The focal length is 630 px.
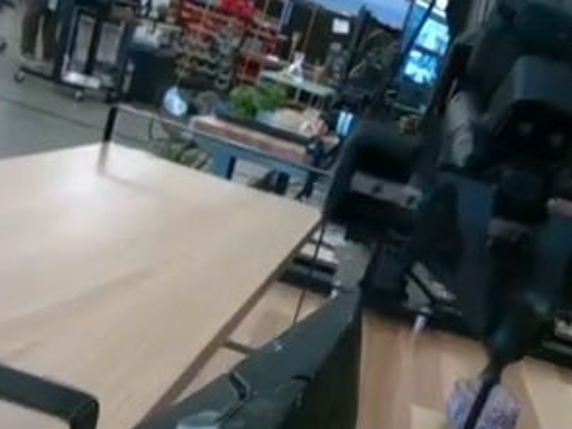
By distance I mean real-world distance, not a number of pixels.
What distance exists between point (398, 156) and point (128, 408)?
0.558 feet

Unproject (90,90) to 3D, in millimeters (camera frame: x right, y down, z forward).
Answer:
(-1374, -896, 4942)

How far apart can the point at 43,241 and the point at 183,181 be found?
0.631 ft

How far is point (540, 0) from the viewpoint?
0.34 meters

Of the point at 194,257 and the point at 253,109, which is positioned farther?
the point at 253,109

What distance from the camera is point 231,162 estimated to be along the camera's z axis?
5.640 feet

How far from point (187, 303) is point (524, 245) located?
0.570 feet

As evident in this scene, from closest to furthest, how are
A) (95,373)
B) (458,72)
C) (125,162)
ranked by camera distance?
(95,373) < (458,72) < (125,162)

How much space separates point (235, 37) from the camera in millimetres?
4658

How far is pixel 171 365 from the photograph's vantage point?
0.26 metres

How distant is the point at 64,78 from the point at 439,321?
467.6 centimetres

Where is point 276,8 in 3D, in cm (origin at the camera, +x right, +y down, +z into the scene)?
(-5.1, -146.2, 460.4)

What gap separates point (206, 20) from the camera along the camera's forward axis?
15.497 ft

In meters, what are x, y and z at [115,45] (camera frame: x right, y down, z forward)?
(-1.186, -1.209, 4.872)

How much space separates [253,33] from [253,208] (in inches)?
169.95

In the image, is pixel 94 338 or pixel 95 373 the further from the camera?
pixel 94 338

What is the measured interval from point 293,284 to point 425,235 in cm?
46.5

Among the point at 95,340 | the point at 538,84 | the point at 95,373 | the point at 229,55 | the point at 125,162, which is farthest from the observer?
the point at 229,55

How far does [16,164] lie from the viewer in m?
0.45

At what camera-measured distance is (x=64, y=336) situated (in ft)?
0.85

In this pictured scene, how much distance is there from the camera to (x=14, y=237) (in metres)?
0.34

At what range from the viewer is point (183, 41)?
4.77m
